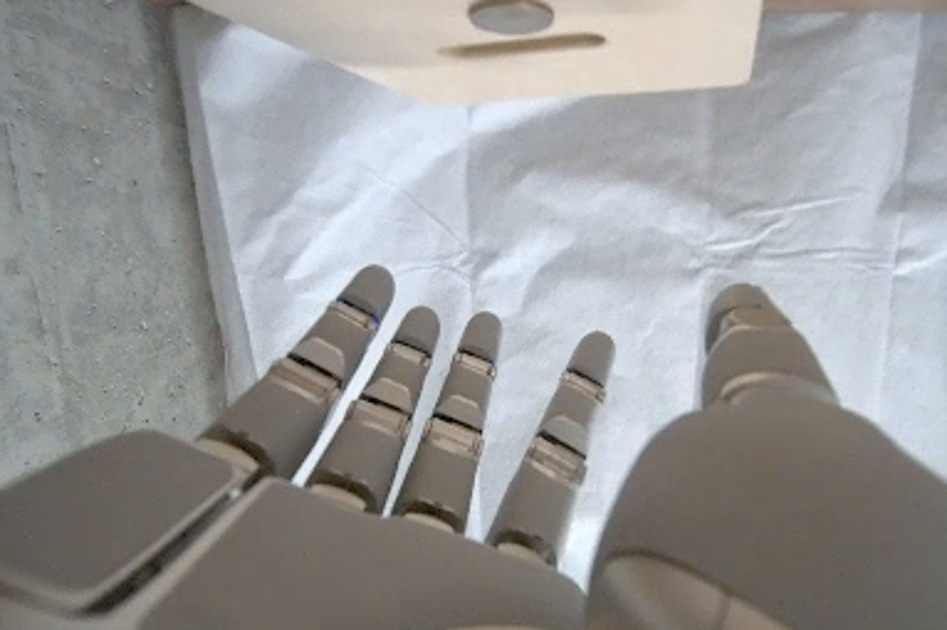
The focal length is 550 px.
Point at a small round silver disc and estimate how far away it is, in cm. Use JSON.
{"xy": [515, 18], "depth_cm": 15.4}
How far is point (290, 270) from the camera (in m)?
0.49
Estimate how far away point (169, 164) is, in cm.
50.3
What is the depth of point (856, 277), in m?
0.51
